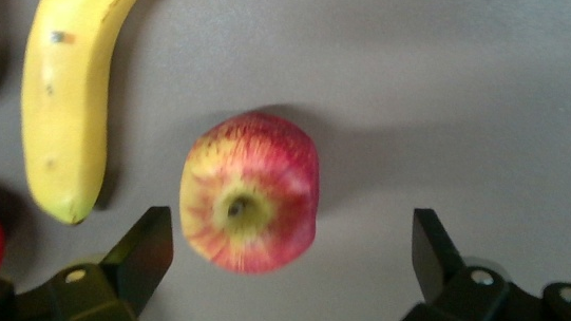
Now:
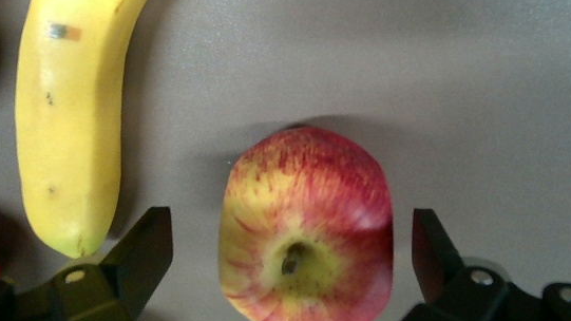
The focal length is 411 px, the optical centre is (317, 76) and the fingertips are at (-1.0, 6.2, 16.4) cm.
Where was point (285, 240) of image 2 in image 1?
[229, 189]
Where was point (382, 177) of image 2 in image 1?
[309, 145]
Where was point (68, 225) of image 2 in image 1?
[62, 193]
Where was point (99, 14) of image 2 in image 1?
[90, 23]
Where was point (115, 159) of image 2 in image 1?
[102, 140]
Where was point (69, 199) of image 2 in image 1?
[63, 171]
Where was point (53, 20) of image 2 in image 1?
[53, 28]
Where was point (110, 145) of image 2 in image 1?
[98, 128]
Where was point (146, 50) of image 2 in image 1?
[128, 52]
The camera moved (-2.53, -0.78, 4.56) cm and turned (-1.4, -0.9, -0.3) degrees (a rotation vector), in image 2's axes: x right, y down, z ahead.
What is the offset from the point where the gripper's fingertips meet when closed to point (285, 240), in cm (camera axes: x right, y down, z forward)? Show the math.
Same point in image 1: (229, 189)
Lens distortion: small
Corrected for the turn = (229, 189) rotated by (1.4, 0.9, 0.3) degrees = (236, 177)
Shift in y = 177 − 240 = -63 px
Pixels from centre = 177 − 76 = 101 px
Depth = (focal length × move down − pixels from centre × move ahead) / shift = (411 × (-0.78) − 101 × 4.56) / (-63) = (-320.58 − 460.56) / (-63) = -781.14 / (-63) = 12.4 cm
Right of the camera = (x − centre x) × depth / focal length = (285 − 317) × 12.4 / 411 = -1.0 cm
Down from the camera = (y − centre y) × depth / focal length = (240 − 76) × 12.4 / 411 = 4.9 cm
Offset = (right, down, depth) − fingertips = (-1.0, 4.9, 12.4) − (-1.0, 6.2, 16.4) = (0.0, -1.3, -4.0) cm
Would closing now pinch that exact spot? maybe
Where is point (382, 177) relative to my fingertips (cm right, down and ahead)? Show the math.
Same point in image 1: (309, 145)
Lens distortion: small
Corrected for the turn = (309, 145) rotated by (1.4, 0.9, 0.3) degrees = (315, 135)
Shift in x = 315 − 382 = -67 px
Pixels from centre = 315 − 317 = -2 px
Depth = (focal length × move right − pixels from centre × move ahead) / shift = (411 × (-2.53) − (-2) × 4.56) / (-67) = (-1039.83 − (-9.12)) / (-67) = -1030.71 / (-67) = 15.4 cm
Right of the camera = (x − centre x) × depth / focal length = (382 − 317) × 15.4 / 411 = 2.4 cm
Down from the camera = (y − centre y) × depth / focal length = (177 − 76) × 15.4 / 411 = 3.8 cm
Offset = (right, down, depth) − fingertips = (2.4, 3.8, 15.4) − (-1.0, 6.2, 16.4) = (3.4, -2.4, -1.0) cm
Would closing now pinch that exact spot? no
